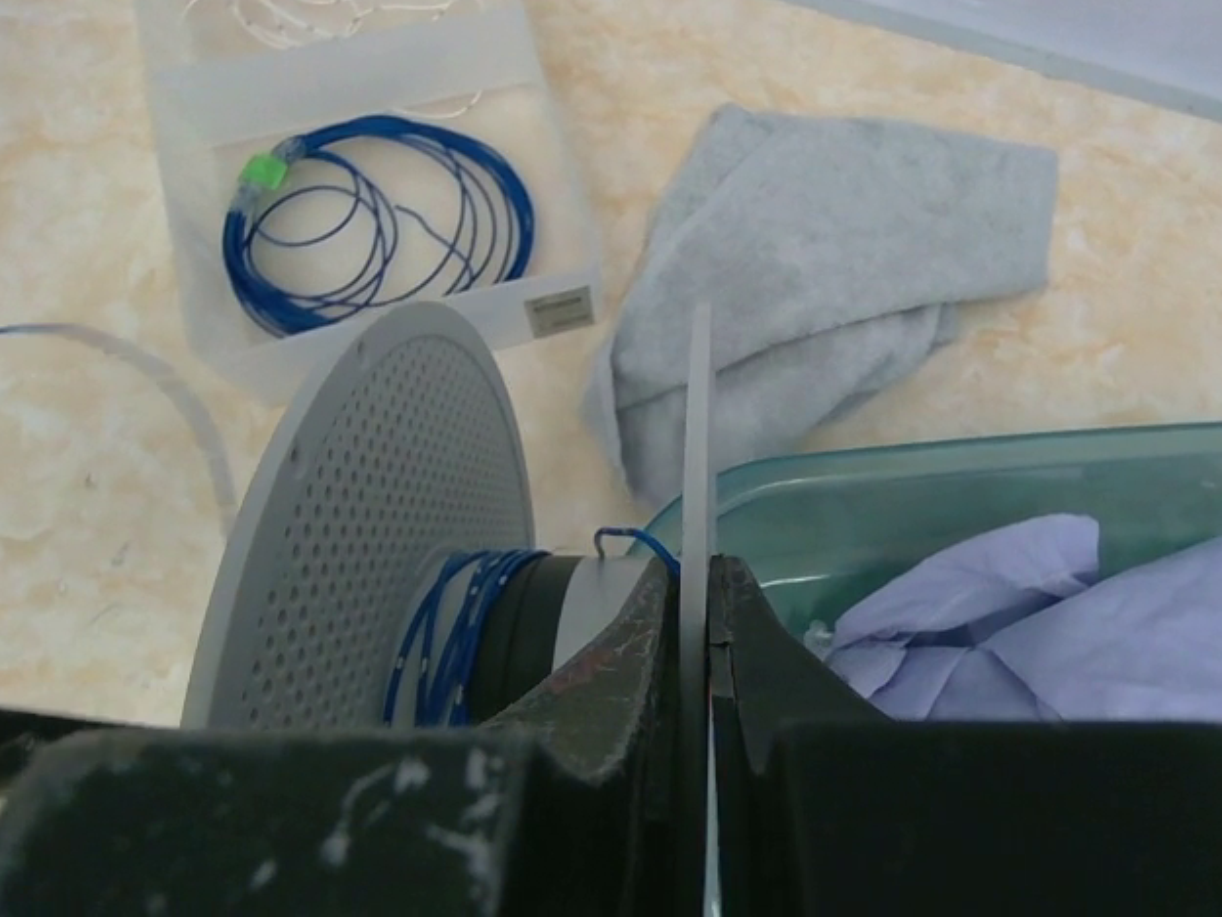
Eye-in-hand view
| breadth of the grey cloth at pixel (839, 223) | 15.7 centimetres |
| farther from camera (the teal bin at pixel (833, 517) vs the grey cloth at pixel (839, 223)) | the grey cloth |
